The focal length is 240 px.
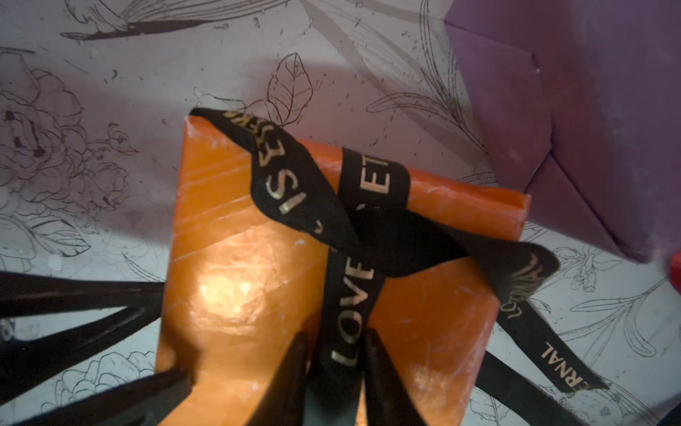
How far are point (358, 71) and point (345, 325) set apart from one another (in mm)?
141

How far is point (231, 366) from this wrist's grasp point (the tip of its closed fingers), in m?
0.042

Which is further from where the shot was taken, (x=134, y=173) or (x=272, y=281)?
(x=134, y=173)

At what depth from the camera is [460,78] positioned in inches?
6.04

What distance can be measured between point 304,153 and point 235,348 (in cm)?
7.5

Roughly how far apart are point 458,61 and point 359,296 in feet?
0.483

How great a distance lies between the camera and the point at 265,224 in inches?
3.42

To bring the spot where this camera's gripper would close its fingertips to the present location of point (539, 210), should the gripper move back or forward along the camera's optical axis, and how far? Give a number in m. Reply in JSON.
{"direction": "forward", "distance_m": 0.032}

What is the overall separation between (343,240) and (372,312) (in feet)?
0.107

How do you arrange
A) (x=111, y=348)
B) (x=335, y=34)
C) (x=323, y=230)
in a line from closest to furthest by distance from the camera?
(x=323, y=230)
(x=335, y=34)
(x=111, y=348)

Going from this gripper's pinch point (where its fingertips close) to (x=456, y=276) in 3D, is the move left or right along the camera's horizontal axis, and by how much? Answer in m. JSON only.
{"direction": "right", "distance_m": 0.043}

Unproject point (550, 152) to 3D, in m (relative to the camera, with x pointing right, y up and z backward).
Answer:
(0.095, 0.023, -0.105)

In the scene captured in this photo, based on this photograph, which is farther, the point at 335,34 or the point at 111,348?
the point at 111,348

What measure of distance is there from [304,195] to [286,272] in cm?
3.3

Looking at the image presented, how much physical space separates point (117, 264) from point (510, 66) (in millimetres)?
269

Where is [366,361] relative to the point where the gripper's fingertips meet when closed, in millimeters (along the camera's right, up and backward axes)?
(10, 2, 13)

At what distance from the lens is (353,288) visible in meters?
0.084

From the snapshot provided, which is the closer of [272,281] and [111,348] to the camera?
[272,281]

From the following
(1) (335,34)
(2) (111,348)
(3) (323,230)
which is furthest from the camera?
(2) (111,348)

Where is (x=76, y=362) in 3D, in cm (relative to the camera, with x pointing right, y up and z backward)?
(-11.4, -6.3, -10.5)

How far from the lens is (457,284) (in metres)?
0.087

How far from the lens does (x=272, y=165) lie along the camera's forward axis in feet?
0.239

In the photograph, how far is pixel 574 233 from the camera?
0.110m

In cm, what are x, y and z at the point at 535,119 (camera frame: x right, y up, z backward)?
(8.9, 3.7, -10.6)

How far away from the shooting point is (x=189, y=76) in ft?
0.521

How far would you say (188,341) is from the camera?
9.4 cm

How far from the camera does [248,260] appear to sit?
0.292 ft
